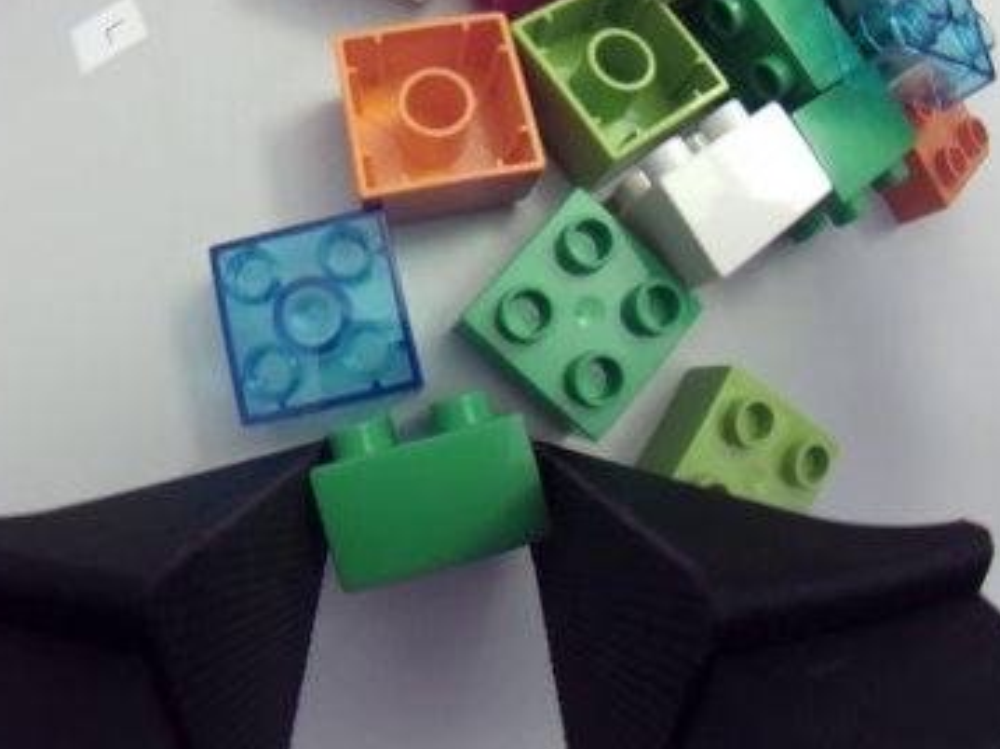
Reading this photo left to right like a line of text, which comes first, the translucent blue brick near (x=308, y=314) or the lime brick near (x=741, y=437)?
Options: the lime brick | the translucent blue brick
the translucent blue brick
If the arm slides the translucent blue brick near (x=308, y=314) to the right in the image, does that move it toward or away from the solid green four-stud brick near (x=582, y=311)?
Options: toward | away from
toward
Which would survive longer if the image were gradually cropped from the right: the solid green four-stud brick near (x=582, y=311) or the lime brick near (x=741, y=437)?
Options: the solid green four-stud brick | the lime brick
the solid green four-stud brick
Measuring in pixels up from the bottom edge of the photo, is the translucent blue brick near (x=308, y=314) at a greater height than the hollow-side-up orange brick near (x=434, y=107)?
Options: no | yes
no
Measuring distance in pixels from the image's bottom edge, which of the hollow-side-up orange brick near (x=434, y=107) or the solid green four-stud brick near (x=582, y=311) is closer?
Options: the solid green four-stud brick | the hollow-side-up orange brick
the solid green four-stud brick
